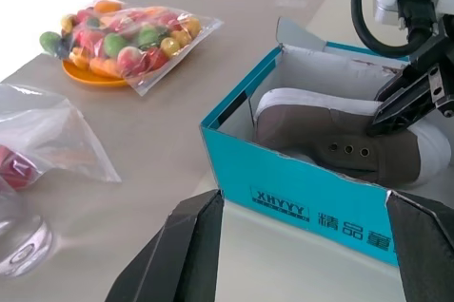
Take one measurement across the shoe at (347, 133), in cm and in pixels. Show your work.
Actual span ≈ 14.1 cm
Opposite edges: (259, 104), (447, 167)
Span in pixels = √((447 - 259)² + (167 - 104)²) = 198 px
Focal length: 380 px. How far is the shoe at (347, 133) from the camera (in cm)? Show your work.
Depth = focal length × actual span / span in pixels = 380 × 14.1 / 198 = 27.1 cm
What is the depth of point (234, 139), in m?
0.25
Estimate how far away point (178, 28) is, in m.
0.45
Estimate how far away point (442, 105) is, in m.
0.22
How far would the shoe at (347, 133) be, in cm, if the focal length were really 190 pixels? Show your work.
Depth = focal length × actual span / span in pixels = 190 × 14.1 / 198 = 13.5 cm
